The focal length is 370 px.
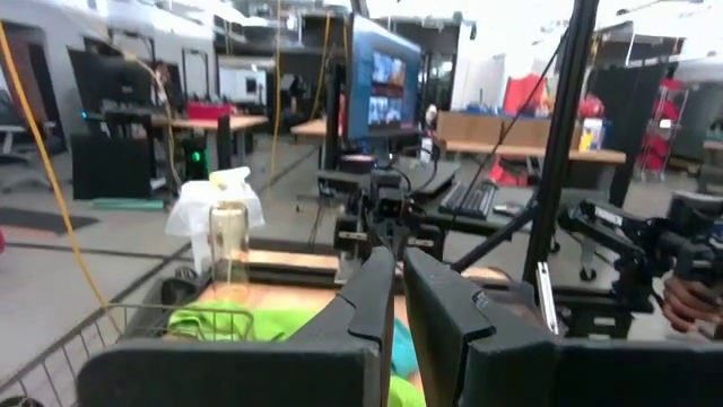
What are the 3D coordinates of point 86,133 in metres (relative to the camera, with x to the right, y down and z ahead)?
(-2.846, -0.750, 3.706)

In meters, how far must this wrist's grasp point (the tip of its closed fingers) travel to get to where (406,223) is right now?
0.56

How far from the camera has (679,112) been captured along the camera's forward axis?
466.5 centimetres

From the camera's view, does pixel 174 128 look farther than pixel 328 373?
Yes

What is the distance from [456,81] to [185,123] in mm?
3453

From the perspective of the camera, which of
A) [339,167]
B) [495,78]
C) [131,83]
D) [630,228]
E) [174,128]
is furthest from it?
[495,78]

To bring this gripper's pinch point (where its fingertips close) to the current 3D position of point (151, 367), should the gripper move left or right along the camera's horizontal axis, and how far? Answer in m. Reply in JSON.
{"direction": "left", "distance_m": 0.031}

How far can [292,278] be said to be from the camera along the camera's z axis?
0.85 metres

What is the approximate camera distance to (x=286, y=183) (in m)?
5.11

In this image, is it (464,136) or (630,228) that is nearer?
(630,228)

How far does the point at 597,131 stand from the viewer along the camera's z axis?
8.279 feet

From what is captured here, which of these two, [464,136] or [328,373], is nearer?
[328,373]

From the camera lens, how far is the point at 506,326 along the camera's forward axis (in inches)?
2.45

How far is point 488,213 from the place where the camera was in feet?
4.00

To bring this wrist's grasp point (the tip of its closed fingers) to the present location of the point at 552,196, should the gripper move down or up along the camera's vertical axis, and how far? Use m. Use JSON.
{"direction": "up", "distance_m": 0.042}

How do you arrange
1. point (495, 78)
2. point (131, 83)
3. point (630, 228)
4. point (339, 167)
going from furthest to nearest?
point (495, 78)
point (131, 83)
point (339, 167)
point (630, 228)

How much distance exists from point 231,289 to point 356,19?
91.6 centimetres

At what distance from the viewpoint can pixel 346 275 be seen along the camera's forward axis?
868mm

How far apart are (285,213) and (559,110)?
3533mm

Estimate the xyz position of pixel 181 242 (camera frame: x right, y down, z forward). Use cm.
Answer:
(-155.0, 29.8, 308.4)

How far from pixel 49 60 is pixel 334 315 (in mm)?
5729

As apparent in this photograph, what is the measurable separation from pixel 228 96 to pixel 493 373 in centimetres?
614.7

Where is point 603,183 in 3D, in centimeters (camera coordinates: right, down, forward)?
(187.7, -18.5, 284.5)

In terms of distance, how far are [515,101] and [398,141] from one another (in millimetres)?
1817

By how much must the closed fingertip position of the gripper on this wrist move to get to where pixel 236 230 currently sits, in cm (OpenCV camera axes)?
(-26.4, 2.6, 61.7)

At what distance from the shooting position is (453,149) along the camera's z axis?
2.55 metres

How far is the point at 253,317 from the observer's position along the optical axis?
0.64m
